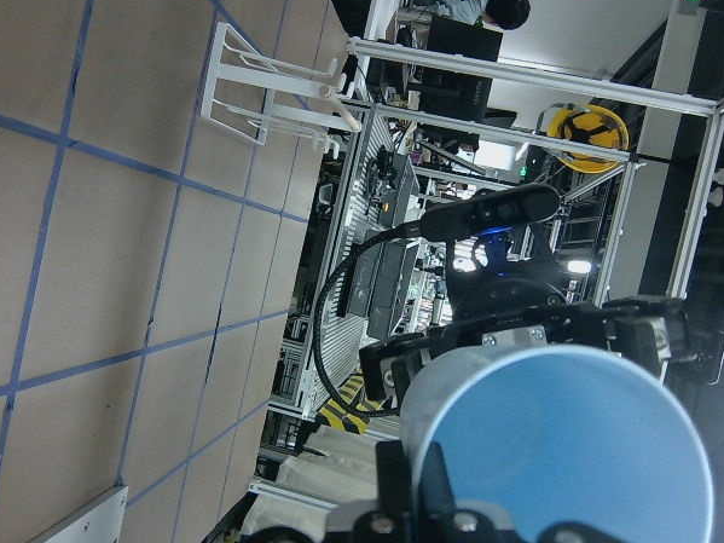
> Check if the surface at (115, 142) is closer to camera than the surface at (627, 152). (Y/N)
Y.
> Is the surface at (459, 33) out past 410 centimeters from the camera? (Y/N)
N.
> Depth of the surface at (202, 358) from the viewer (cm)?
That's 98.3 centimeters.
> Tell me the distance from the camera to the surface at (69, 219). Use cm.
About 56.4 centimeters from the camera.
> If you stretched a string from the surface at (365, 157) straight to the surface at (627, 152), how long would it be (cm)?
Approximately 90.9 centimeters.
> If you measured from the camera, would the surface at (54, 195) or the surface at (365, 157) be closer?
The closer one is the surface at (54, 195).
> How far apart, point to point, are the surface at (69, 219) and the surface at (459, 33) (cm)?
My estimate is 216.6 centimeters.
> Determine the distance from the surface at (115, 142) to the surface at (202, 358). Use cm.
About 47.6 centimeters.
